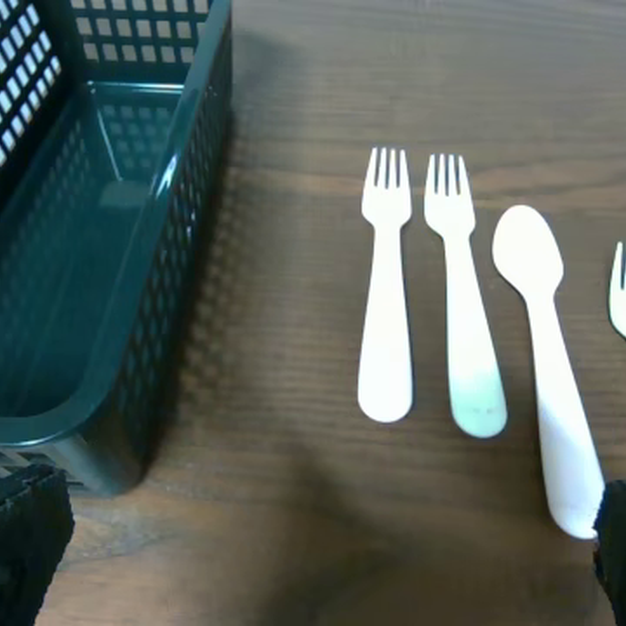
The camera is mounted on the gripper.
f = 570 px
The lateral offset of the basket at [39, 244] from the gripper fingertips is 14.5cm left.
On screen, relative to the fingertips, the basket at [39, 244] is higher.
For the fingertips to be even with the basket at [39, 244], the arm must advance 19.4cm.
